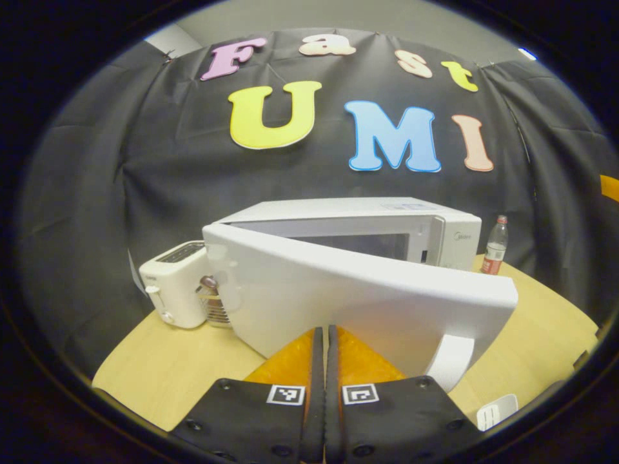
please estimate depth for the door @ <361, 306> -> 0.13 m
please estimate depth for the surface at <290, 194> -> 0.69 m
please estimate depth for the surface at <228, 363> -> 0.29 m
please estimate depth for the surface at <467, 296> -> 0.08 m
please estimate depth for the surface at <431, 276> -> 0.11 m
